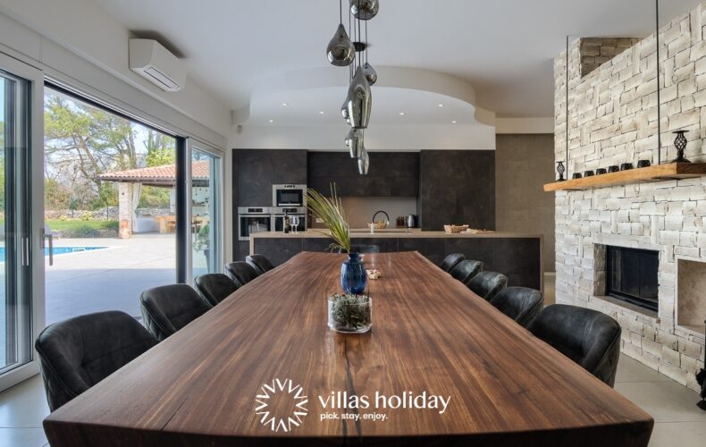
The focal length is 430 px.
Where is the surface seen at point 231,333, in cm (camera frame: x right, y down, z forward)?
(-38, 34, 133)

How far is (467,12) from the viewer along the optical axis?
12.1 ft

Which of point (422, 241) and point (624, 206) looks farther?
point (422, 241)

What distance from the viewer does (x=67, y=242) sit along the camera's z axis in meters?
3.37

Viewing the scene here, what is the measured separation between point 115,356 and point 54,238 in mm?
2325

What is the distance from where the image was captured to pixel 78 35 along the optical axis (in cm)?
317

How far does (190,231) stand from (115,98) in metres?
2.12

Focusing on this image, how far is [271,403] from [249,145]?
6.80 meters

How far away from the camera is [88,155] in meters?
3.66

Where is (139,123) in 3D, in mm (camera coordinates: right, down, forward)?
(-2284, -1068, 4578)

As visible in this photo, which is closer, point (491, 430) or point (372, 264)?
point (491, 430)

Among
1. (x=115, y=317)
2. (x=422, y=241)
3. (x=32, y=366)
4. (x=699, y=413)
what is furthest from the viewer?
(x=422, y=241)

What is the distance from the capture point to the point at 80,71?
336cm

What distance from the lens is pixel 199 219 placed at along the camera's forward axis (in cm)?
607

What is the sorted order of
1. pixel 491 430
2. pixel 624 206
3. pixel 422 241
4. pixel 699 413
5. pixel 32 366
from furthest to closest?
pixel 422 241 → pixel 624 206 → pixel 32 366 → pixel 699 413 → pixel 491 430

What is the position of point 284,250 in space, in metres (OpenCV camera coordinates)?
(-0.90, 0.36, 5.64)

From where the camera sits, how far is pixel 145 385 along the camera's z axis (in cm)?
93

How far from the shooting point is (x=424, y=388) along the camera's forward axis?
903 mm

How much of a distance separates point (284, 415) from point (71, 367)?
729 mm

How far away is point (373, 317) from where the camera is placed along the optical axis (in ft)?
5.12

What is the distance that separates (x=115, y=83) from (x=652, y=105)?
448 cm

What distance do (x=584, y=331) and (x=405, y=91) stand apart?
424cm

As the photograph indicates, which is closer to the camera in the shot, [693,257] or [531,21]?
[693,257]
